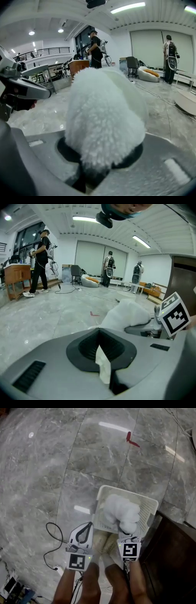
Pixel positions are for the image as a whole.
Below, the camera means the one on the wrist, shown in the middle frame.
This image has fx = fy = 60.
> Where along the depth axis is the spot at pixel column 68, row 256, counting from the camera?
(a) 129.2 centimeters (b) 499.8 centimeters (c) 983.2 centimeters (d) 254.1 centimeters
(d)
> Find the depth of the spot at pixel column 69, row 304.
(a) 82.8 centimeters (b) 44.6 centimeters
(a)
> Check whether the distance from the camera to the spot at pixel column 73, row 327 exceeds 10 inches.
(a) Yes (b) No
(a)
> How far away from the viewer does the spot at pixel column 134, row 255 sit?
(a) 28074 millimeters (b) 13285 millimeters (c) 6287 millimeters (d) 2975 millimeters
(d)
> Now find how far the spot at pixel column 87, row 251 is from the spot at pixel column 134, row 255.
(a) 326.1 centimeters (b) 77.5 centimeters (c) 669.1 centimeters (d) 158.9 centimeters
(a)
